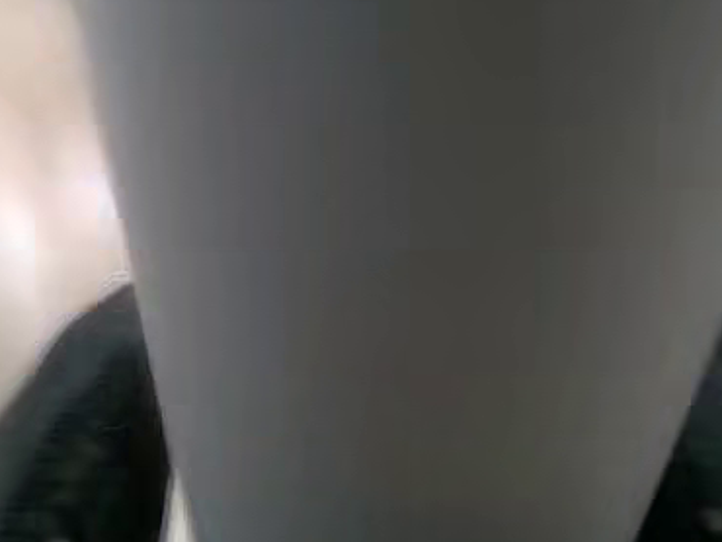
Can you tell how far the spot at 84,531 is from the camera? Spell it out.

Six centimetres.

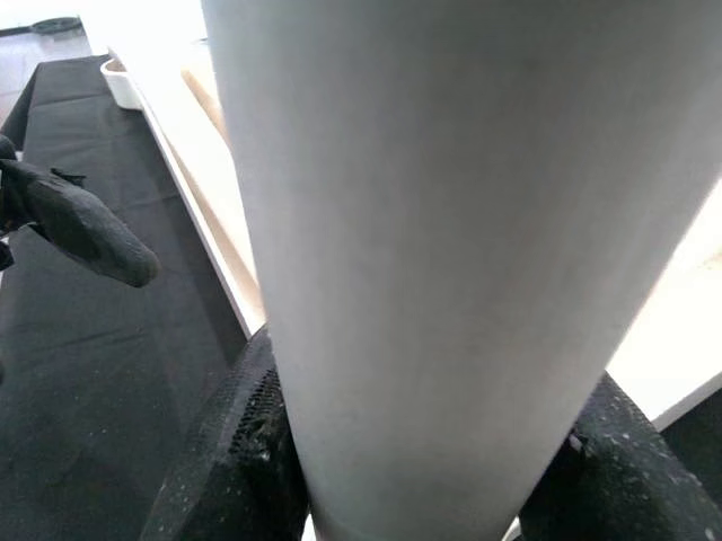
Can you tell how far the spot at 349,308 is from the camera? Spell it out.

Five centimetres.

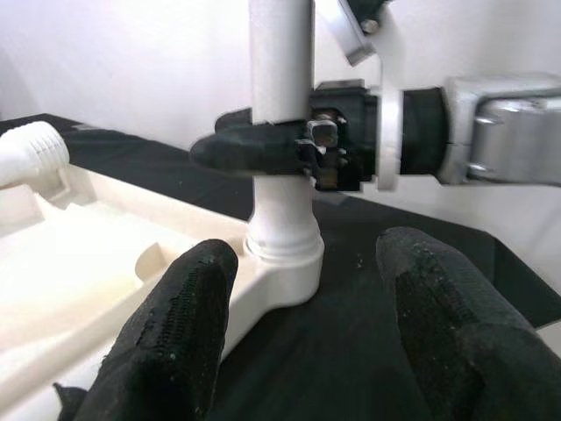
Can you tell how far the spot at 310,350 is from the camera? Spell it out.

Twenty-three centimetres.

